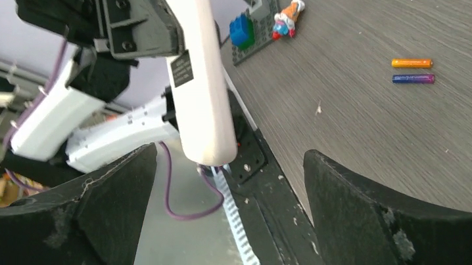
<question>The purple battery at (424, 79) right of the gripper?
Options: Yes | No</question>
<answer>Yes</answer>
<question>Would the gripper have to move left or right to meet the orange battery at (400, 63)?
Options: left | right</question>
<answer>right</answer>
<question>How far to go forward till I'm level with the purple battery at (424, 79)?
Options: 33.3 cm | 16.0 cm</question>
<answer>16.0 cm</answer>
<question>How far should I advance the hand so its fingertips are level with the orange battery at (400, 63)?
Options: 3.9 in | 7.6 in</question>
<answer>7.6 in</answer>
